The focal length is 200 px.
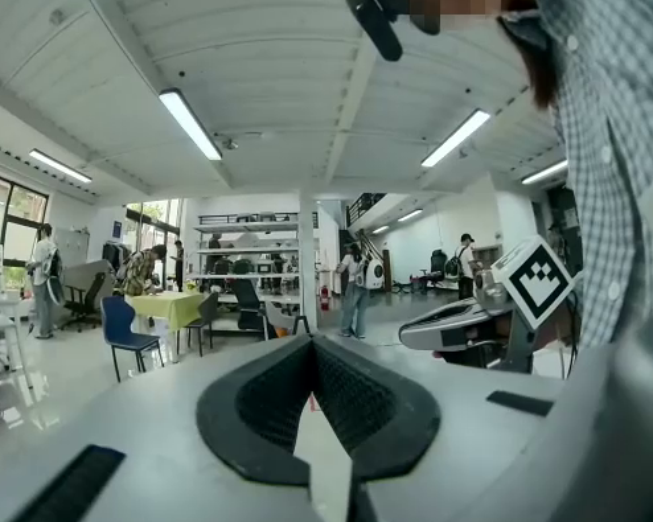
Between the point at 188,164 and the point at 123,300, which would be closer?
the point at 123,300

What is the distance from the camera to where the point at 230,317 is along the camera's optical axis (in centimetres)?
326.7

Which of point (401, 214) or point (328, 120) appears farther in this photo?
point (401, 214)

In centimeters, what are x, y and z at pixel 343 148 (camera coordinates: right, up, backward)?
(25.1, 154.9, -252.4)

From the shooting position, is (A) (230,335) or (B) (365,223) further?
(B) (365,223)

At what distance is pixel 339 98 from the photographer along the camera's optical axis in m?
1.780

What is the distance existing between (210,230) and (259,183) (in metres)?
1.294

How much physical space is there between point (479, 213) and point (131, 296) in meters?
6.186

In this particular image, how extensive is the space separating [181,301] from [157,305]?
0.909 ft

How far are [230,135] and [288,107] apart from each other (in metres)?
0.915

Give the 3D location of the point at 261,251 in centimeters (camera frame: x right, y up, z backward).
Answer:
(-105.8, 14.2, -313.0)

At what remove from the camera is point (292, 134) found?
2.320 m

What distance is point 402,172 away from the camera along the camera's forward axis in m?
3.545

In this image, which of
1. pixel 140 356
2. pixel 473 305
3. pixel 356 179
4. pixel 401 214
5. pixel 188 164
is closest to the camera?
pixel 473 305

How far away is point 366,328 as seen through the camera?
11.294ft

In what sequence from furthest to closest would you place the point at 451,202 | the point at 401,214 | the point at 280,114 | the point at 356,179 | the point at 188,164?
the point at 401,214
the point at 451,202
the point at 356,179
the point at 188,164
the point at 280,114

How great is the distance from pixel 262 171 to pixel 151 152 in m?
1.850

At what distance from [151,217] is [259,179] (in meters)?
3.893

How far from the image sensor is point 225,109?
5.555 ft

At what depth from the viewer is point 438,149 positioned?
210.6 centimetres

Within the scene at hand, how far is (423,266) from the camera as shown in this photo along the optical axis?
17.200ft

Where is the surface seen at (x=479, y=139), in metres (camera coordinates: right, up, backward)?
(2.286, 1.709, -2.269)

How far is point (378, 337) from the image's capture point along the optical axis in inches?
114.96
